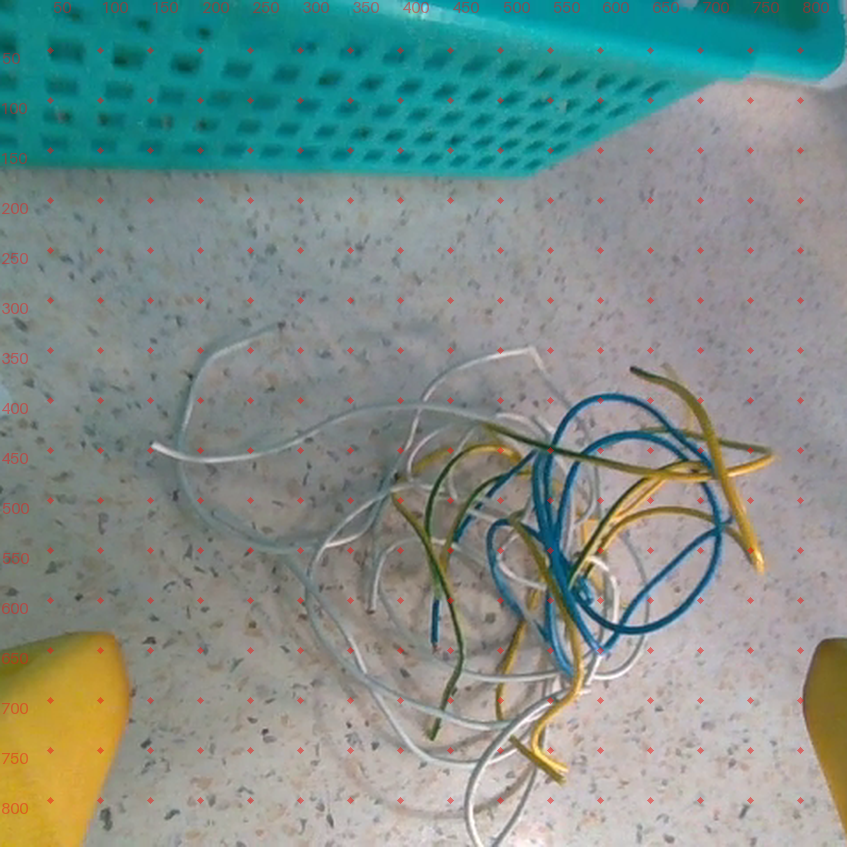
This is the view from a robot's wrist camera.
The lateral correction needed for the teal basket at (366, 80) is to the left.
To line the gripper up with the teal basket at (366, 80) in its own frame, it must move 71 millimeters up.
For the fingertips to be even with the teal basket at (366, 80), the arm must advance 115 millimeters.
